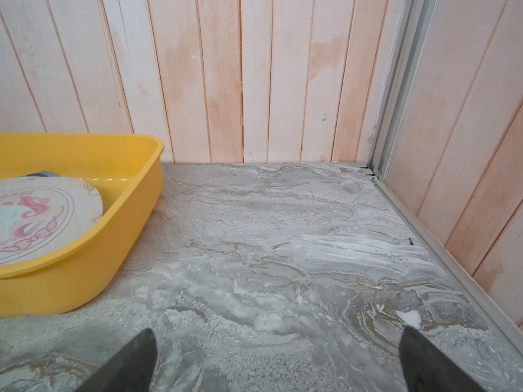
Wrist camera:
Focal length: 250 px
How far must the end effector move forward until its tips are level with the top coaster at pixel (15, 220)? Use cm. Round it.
18 centimetres
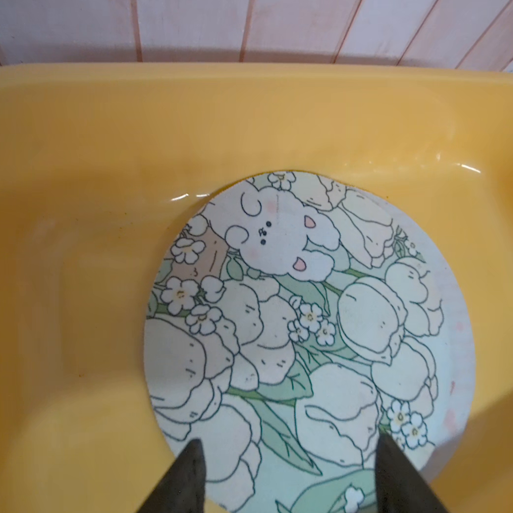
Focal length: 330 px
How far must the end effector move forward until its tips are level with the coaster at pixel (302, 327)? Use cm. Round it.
8 centimetres
